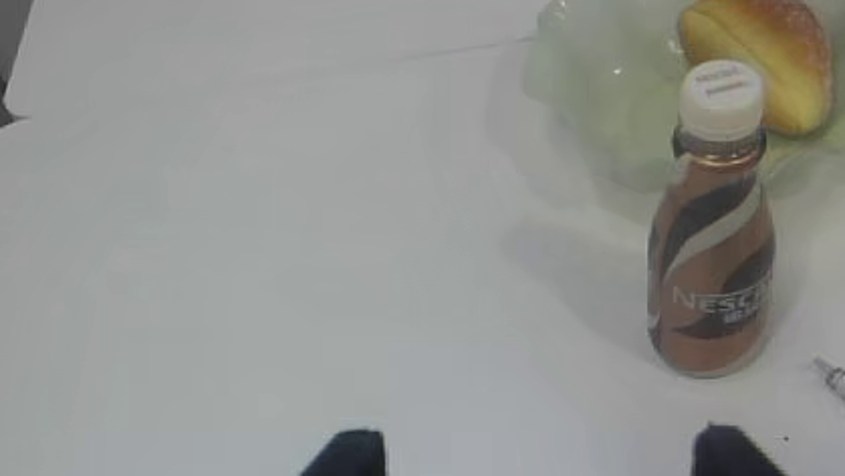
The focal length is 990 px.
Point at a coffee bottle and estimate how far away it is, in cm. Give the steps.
Pixel: (710, 251)
Opposite edges: (654, 218), (769, 218)
Size in the image = 769 - 654 = 115 px
True size ≈ 4.8 cm
Distance = focal length × true size / size in the image = 990 × 4.8 / 115 = 41.3 cm
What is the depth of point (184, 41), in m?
0.72
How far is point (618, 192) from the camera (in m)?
0.57
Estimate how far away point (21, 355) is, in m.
0.54
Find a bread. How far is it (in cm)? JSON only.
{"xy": [765, 29], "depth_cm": 56.3}
